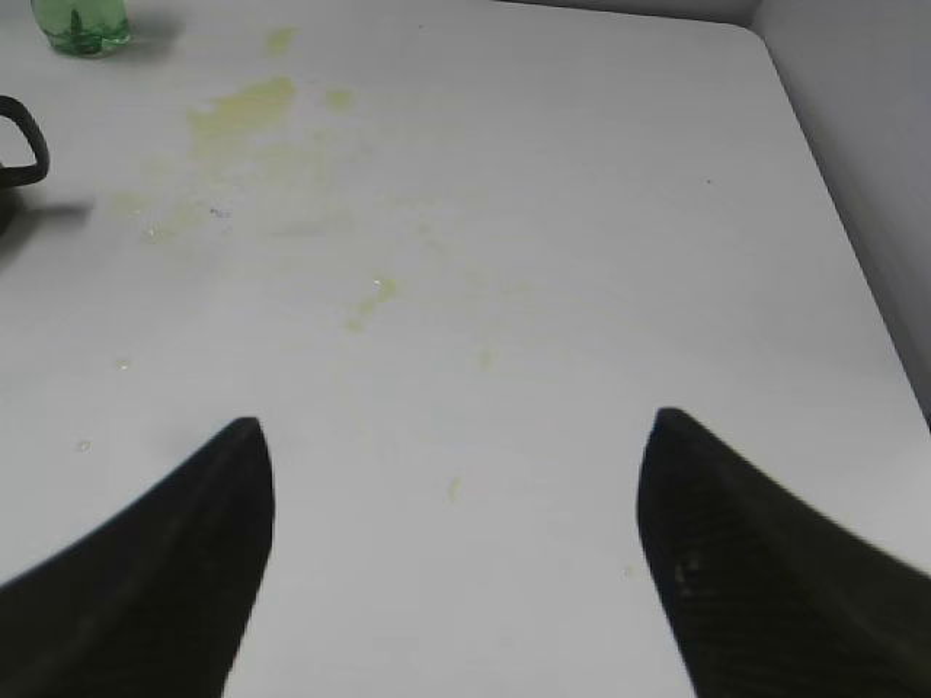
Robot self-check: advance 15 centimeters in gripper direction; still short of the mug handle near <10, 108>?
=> Yes.
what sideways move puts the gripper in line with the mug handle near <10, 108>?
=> About 23.0 centimeters to the left, I think.
